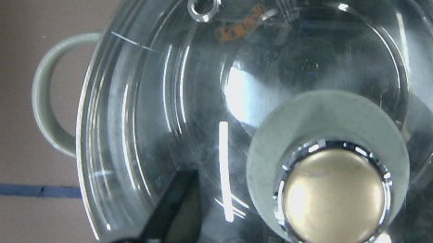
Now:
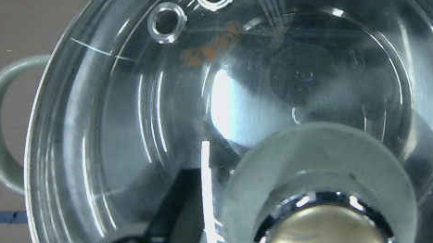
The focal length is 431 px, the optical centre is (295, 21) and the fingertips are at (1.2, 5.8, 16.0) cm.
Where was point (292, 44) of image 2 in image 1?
[302, 34]
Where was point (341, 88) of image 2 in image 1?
[346, 75]
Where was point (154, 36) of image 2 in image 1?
[192, 15]
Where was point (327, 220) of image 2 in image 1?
[336, 160]
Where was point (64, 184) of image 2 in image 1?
[106, 146]
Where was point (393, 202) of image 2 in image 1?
[390, 157]
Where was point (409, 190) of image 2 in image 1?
[403, 148]
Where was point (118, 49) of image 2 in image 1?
[155, 30]
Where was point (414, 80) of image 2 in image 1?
[411, 70]
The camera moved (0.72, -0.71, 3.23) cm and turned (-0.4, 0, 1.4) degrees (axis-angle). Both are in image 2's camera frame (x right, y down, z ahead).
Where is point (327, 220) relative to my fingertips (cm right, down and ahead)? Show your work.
Match in image 1: (336, 160)
Lens distortion: small
Corrected for the turn = (336, 160) rotated by (0.4, 0, -1.4) degrees = (339, 156)
Disparity in y = 156 - 220 = -64 px
Pixels from centre = 156 - 21 = 135 px
Depth = (focal length * move down - pixels from centre * move ahead) / disparity = (431 * (-0.71) - 135 * 3.23) / (-64) = (-306.01 - 436.05) / (-64) = -742.06 / (-64) = 11.6 cm
Right of the camera = (x - centre x) * depth / focal length = (327 - 295) * 11.6 / 431 = 0.9 cm
Down from the camera = (y - centre y) * depth / focal length = (220 - 21) * 11.6 / 431 = 5.4 cm
From the fingertips = (right, down, depth) - fingertips = (0.9, 5.4, 11.6) - (1.2, 5.8, 16.0) = (-0.3, -0.4, -4.4) cm
Would the fingertips close on that exact spot? maybe
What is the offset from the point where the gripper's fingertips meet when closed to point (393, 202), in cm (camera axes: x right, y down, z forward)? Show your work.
Match in image 1: (390, 157)
Lens distortion: small
Corrected for the turn = (390, 157) rotated by (0.4, 0, -1.4) degrees = (393, 151)
Disparity in y = 151 - 202 = -51 px
Pixels from centre = 151 - 21 = 130 px
Depth = (focal length * move down - pixels from centre * move ahead) / disparity = (431 * (-0.71) - 130 * 3.23) / (-51) = (-306.01 - 419.9) / (-51) = -725.91 / (-51) = 14.2 cm
Right of the camera = (x - centre x) * depth / focal length = (393 - 295) * 14.2 / 431 = 3.2 cm
Down from the camera = (y - centre y) * depth / focal length = (202 - 21) * 14.2 / 431 = 6.0 cm
From the fingertips = (right, down, depth) - fingertips = (3.2, 6.0, 14.2) - (1.2, 5.8, 16.0) = (2.0, 0.2, -1.8) cm
Would the fingertips close on that exact spot? maybe
